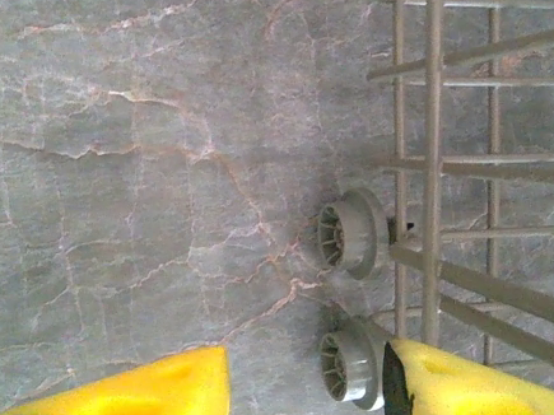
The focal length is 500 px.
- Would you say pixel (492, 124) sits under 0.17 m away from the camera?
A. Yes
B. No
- B. No
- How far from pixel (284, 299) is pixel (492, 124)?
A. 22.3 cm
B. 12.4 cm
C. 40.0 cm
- B. 12.4 cm
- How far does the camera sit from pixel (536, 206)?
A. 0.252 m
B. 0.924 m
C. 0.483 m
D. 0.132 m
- A. 0.252 m
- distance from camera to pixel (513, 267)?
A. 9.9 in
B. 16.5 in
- A. 9.9 in
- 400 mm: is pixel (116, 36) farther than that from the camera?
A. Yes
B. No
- B. No
